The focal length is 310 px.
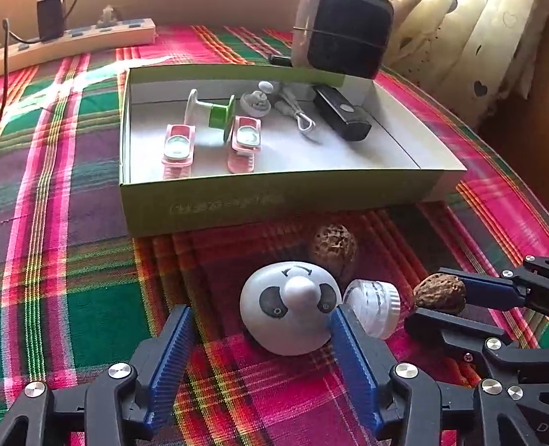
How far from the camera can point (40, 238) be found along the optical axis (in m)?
0.127

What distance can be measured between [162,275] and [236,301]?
37mm

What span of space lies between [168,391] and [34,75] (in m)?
0.386

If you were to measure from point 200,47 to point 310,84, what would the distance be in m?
0.197

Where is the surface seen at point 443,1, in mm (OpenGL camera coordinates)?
(390, 506, -477)

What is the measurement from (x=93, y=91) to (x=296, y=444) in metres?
0.310

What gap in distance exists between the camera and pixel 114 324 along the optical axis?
11.2cm

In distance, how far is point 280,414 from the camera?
104mm

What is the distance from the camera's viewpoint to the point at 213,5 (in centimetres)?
46.8

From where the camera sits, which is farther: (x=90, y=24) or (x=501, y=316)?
(x=90, y=24)

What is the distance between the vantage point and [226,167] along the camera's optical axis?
0.190 metres

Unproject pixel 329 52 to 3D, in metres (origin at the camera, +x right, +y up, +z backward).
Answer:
(0.065, 0.197, -0.309)

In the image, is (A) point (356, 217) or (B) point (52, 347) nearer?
(B) point (52, 347)

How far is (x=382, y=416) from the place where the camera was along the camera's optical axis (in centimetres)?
6.2

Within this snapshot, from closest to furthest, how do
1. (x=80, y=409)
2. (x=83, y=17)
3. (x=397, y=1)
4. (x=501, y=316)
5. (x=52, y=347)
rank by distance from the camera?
1. (x=80, y=409)
2. (x=52, y=347)
3. (x=501, y=316)
4. (x=83, y=17)
5. (x=397, y=1)

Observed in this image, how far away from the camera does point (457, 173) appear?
20.1cm

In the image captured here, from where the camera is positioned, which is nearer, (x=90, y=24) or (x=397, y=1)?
(x=90, y=24)

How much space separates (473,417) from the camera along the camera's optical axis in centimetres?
5.6

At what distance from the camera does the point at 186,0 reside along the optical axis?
1.444 feet

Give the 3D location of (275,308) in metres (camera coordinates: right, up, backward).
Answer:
(0.000, -0.033, -0.114)

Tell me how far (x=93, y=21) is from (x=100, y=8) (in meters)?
0.028

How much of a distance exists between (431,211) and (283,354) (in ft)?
0.552

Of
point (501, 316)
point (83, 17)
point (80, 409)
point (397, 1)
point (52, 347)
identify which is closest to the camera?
point (80, 409)
